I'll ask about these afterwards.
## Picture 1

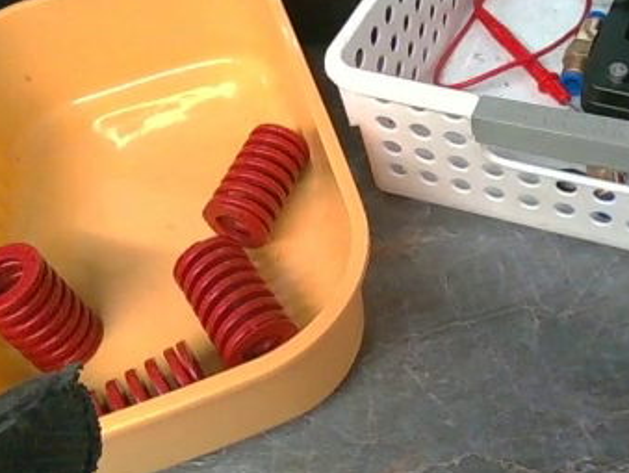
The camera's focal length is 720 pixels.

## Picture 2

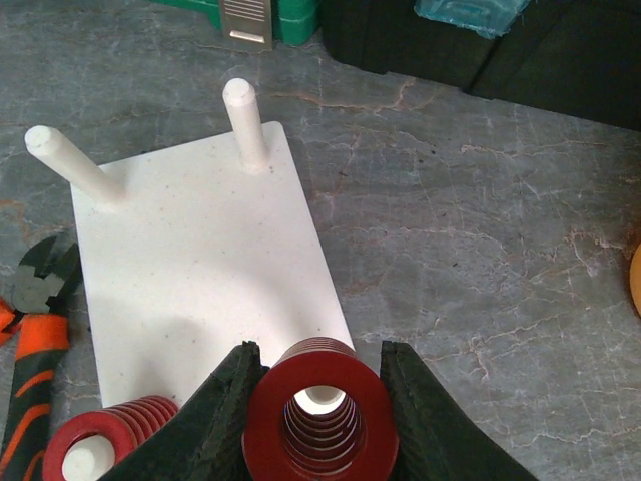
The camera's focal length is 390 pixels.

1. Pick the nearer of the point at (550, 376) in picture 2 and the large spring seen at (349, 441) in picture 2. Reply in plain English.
It's the large spring seen at (349, 441) in picture 2.
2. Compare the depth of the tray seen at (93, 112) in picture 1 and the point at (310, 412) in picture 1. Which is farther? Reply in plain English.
Probably the tray seen at (93, 112) in picture 1.
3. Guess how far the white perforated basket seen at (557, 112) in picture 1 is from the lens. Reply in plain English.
About 9.1 inches from the camera.
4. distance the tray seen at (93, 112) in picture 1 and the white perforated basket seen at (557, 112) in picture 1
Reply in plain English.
Straight line: 10.3 inches.
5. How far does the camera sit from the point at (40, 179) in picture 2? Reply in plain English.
The depth is 8.9 inches.
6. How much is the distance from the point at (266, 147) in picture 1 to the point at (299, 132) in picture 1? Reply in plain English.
~1.0 inches
